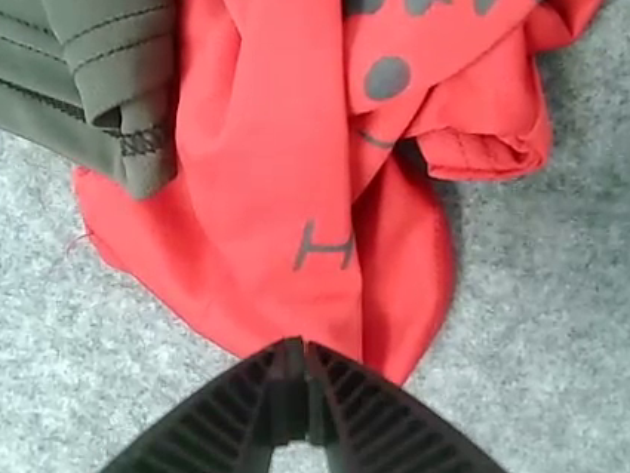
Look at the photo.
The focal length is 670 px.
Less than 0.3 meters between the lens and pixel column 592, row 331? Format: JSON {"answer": true}
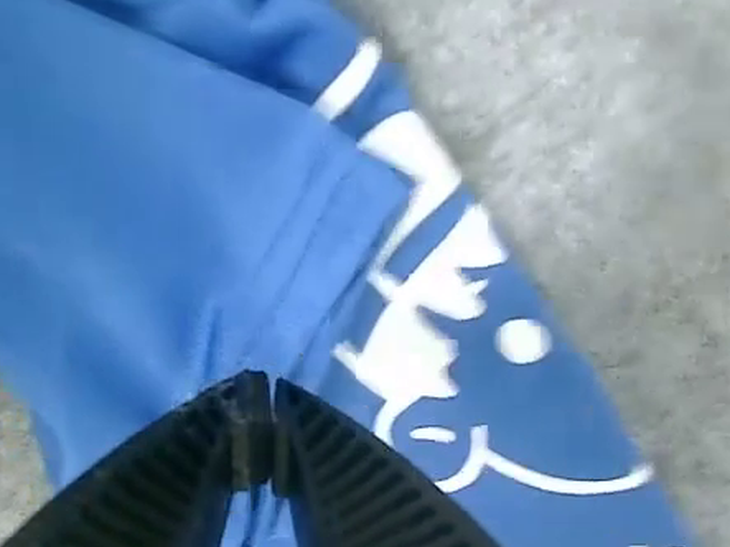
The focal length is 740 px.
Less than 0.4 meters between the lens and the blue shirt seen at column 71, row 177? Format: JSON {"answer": true}
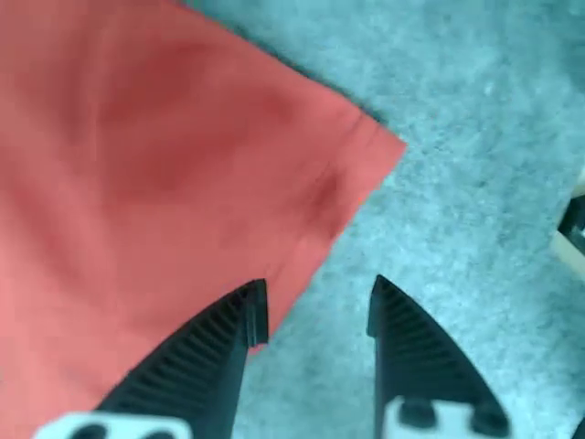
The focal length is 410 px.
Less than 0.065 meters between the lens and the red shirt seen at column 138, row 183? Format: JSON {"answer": false}
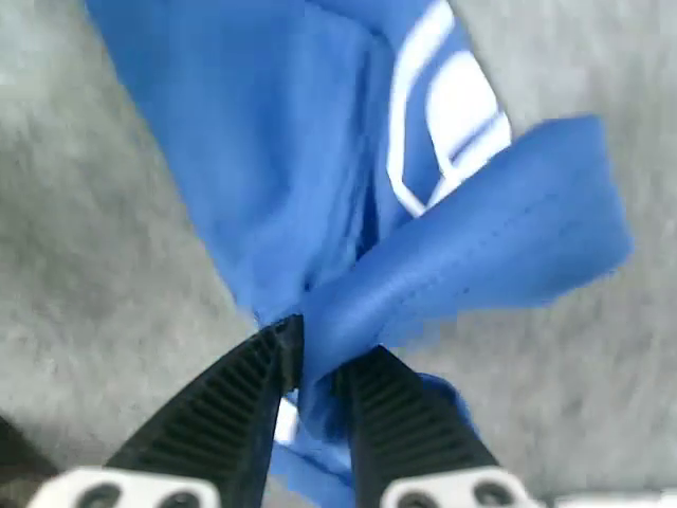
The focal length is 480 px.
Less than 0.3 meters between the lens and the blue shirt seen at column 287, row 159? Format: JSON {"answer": true}
